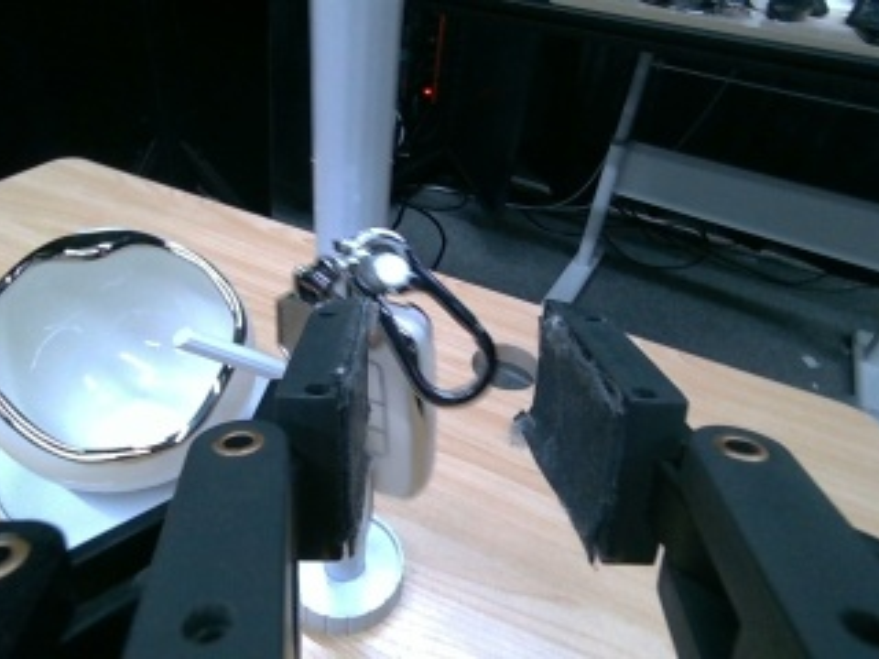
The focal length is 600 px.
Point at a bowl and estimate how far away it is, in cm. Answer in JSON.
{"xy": [97, 402], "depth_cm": 33.7}
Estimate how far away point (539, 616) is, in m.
0.288
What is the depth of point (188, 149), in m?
1.524
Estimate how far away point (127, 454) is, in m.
0.264
